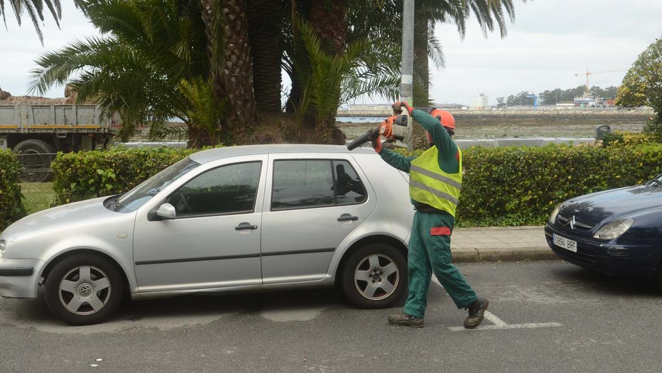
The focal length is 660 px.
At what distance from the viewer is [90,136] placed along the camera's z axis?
18852 mm

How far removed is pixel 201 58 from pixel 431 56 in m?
9.84

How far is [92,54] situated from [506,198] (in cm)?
712

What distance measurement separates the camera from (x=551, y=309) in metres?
6.02

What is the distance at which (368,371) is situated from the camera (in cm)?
449

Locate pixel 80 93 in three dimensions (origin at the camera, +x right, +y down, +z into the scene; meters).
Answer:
(-4.36, -1.62, 11.35)

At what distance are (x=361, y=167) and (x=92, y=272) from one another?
2.46 m

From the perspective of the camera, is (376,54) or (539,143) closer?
(376,54)

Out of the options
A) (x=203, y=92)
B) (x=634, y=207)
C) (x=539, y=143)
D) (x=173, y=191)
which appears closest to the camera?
(x=173, y=191)

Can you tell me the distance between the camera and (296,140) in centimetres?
1152

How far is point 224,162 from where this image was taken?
224 inches

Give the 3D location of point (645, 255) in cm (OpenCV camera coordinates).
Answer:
(294, 64, 624)

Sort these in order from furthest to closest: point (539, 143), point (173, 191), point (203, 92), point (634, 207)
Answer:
point (539, 143) > point (203, 92) > point (634, 207) > point (173, 191)

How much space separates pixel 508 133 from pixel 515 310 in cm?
3616

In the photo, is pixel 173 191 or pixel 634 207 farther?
pixel 634 207

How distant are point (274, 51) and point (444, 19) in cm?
960

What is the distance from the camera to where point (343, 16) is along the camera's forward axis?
11.9m

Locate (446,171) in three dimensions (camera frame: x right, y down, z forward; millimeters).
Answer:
(909, -117, 5191)

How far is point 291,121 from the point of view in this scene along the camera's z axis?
1175cm

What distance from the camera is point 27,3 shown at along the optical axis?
2553 centimetres

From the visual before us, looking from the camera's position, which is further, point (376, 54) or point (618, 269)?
point (376, 54)

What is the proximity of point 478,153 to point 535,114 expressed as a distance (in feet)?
194

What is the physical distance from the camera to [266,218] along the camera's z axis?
219 inches
